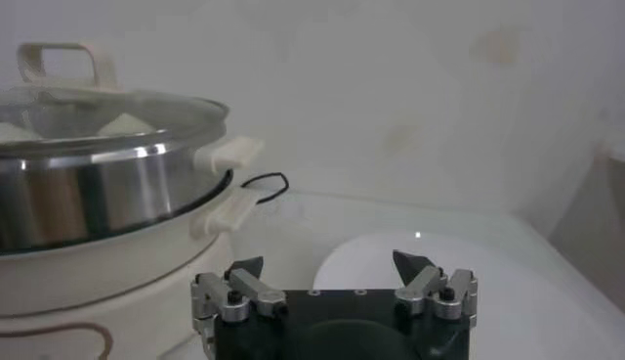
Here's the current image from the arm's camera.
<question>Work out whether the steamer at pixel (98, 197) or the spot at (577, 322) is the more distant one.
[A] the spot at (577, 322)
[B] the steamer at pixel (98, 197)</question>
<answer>A</answer>
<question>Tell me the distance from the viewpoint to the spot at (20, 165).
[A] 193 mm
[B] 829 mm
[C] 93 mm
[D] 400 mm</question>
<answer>A</answer>
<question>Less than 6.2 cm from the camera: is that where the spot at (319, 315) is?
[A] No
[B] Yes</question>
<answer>A</answer>
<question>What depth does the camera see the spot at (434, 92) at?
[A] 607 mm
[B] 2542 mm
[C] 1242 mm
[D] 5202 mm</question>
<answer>A</answer>
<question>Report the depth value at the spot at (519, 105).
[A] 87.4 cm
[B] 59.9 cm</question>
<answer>B</answer>
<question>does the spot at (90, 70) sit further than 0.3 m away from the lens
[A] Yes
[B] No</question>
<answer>A</answer>
